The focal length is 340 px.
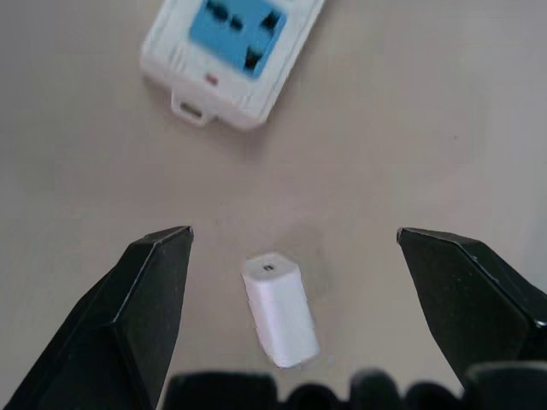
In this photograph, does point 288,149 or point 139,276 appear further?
point 288,149

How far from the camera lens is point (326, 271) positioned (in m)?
0.215

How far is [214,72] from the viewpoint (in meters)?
0.146

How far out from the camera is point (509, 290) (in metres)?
0.063

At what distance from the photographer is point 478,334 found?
6.8 centimetres

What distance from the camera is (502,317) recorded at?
62mm

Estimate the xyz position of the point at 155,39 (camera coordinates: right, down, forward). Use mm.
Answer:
(-46, -67, 136)

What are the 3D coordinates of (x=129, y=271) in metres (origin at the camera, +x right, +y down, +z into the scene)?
(-0.028, 0.014, 0.068)

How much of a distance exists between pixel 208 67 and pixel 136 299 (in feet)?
0.367

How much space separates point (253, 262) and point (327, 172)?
0.072m

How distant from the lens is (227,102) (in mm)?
152

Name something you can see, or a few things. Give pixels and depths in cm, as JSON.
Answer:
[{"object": "charger", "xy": [281, 310], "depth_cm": 17.2}]

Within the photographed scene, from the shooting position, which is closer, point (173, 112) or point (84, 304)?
point (84, 304)

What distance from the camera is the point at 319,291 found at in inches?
8.38

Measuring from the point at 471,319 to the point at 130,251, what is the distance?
0.074 meters

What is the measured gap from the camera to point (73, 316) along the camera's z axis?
6.0cm

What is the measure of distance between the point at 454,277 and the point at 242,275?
13.3 cm
